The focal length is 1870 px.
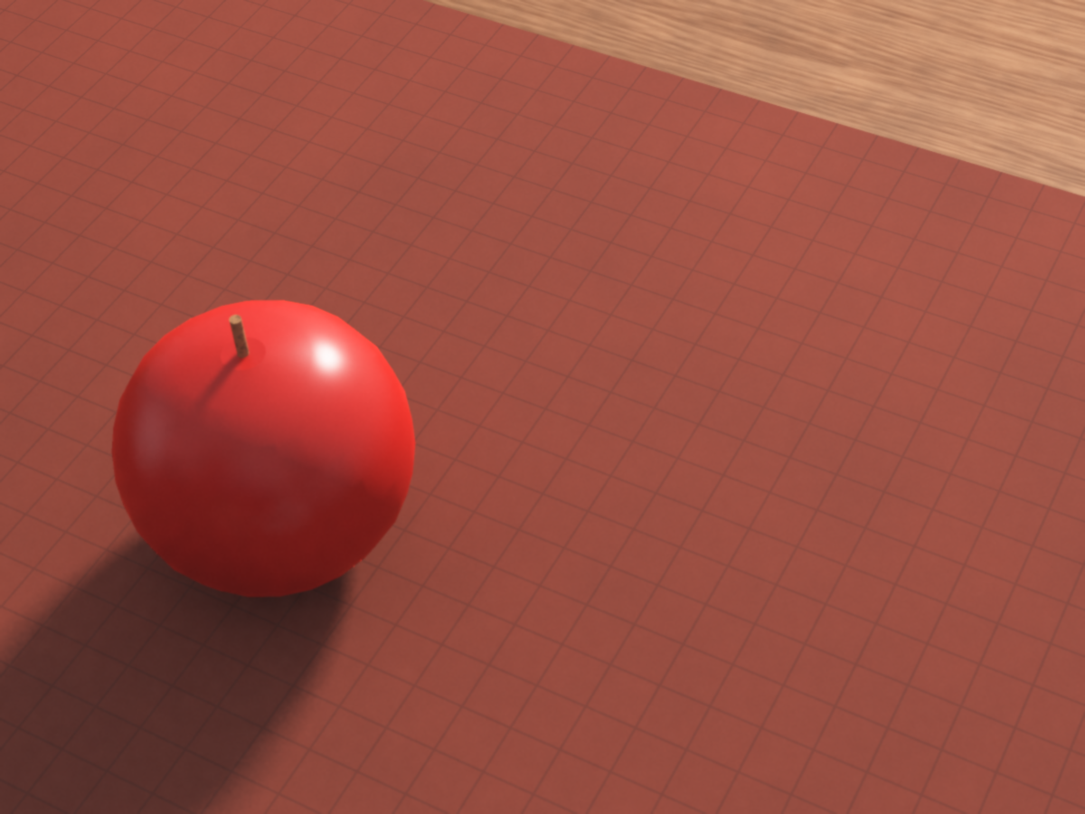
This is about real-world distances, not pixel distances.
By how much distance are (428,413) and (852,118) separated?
1.354m

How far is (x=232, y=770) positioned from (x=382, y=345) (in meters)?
0.123

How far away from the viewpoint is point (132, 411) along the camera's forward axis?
39.0 centimetres

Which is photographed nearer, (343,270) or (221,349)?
(221,349)

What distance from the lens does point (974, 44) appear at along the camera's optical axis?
71.10 inches

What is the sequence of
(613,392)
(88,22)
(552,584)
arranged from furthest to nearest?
(88,22) → (613,392) → (552,584)

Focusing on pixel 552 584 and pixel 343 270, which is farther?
pixel 343 270

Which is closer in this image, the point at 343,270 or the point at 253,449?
the point at 253,449

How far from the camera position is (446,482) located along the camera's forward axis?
439mm

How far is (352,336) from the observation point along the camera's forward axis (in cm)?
40.1

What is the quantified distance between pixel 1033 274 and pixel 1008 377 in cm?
3.7

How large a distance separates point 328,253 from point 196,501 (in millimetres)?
128

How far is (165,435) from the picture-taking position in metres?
0.381

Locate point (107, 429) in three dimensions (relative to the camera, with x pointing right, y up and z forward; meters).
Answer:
(-0.105, -0.005, 0.454)

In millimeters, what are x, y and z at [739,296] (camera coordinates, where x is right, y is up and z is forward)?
(50, 28, 475)

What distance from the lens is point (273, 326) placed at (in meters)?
0.392

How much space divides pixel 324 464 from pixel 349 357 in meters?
0.025

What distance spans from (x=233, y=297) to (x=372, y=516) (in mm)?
112

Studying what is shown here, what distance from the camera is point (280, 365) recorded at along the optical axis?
38.4cm

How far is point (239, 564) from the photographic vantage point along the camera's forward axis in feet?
1.269

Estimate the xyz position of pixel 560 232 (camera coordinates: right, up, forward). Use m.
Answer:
(0.005, 0.046, 0.493)

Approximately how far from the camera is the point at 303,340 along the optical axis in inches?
15.36

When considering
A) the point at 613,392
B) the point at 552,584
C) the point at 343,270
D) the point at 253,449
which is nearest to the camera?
the point at 253,449
